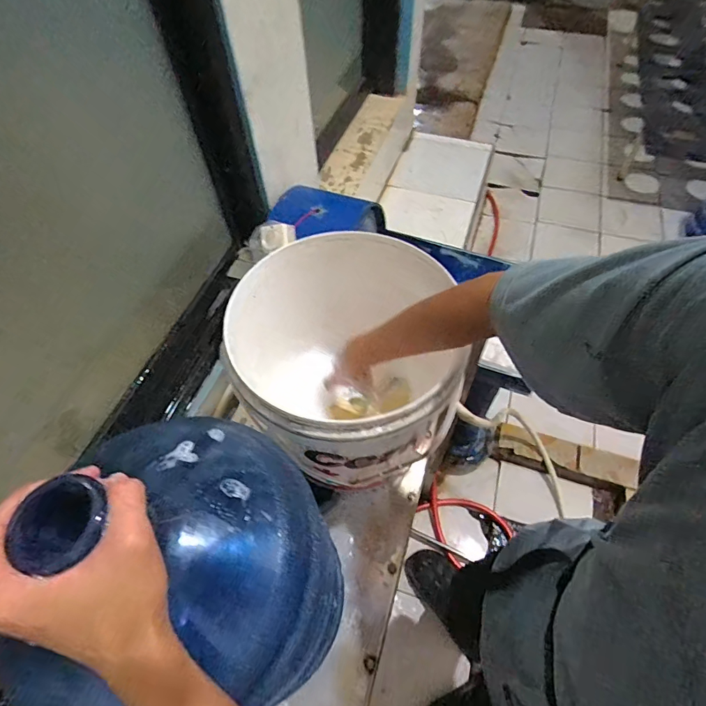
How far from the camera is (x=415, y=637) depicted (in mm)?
1173

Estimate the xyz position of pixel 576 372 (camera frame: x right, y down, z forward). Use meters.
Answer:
(0.189, 0.017, 0.360)

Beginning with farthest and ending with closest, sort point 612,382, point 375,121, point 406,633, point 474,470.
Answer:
point 375,121, point 474,470, point 406,633, point 612,382

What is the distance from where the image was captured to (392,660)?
114.8 cm

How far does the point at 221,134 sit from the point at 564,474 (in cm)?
134.5

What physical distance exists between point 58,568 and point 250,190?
78.6 centimetres

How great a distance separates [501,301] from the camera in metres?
0.40

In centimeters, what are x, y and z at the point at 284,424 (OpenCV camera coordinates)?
(-7.6, 8.0, 48.0)

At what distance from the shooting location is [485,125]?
2494 mm

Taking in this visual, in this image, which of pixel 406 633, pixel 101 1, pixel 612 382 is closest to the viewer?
pixel 612 382

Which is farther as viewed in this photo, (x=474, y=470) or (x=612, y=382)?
(x=474, y=470)

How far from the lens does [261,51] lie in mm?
724

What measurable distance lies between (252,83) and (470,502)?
125.3 centimetres

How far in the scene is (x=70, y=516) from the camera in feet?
0.79

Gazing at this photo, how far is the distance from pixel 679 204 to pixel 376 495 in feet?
7.74

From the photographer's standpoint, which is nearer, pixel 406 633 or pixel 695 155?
pixel 406 633

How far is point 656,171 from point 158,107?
256.8 centimetres

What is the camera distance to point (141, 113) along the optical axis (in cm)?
74.5

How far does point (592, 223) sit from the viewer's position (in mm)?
2322

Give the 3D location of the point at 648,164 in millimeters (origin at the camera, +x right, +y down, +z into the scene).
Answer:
(1591, -1012, 2300)

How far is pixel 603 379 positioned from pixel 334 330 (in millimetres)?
483

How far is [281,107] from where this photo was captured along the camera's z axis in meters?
0.86

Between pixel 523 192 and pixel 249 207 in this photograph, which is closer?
pixel 249 207
